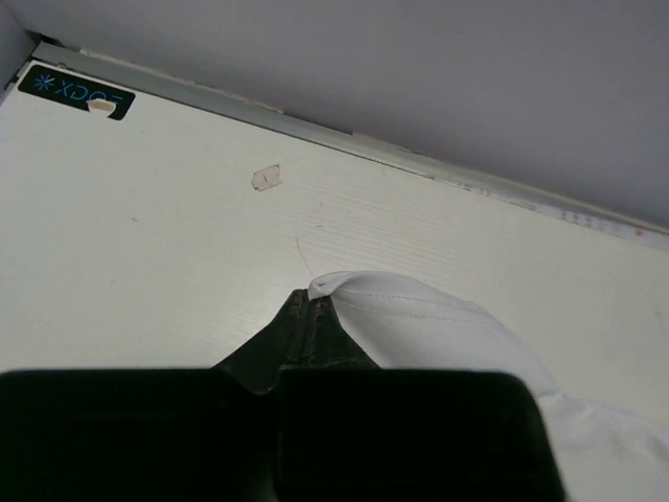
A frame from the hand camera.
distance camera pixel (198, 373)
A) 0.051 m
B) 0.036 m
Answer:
B
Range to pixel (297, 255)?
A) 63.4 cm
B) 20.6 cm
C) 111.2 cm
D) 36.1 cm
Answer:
D
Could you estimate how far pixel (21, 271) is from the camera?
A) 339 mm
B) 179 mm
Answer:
A
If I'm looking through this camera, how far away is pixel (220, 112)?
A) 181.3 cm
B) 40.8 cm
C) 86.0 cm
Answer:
B
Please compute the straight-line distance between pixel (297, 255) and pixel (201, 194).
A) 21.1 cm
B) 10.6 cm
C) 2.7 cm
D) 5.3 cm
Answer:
B
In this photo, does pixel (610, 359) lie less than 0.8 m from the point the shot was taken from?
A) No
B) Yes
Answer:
B
